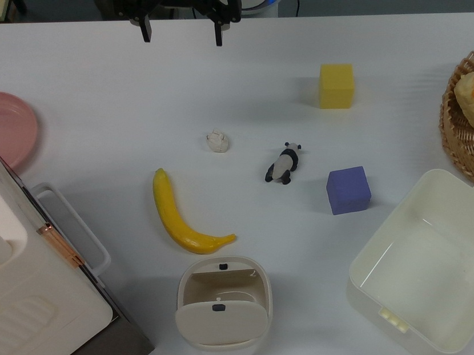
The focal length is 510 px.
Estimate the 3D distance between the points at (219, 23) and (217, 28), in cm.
1.1
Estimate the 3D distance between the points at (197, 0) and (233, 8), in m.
0.04
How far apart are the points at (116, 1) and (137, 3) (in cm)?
2.9
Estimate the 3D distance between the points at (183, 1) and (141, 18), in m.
0.07
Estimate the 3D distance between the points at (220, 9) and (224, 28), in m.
0.02
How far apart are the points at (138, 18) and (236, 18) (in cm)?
12.0
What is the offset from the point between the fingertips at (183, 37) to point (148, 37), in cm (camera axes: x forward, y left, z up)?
-1.0, 4.4, -0.4
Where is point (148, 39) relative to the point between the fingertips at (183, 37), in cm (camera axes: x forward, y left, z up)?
-0.9, 4.4, -0.5
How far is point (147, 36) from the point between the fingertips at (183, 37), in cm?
4.5
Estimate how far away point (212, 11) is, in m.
0.60
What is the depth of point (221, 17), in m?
0.62
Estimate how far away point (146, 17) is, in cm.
63.7
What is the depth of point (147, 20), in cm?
64.7
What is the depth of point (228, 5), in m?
0.60
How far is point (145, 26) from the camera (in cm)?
64.0
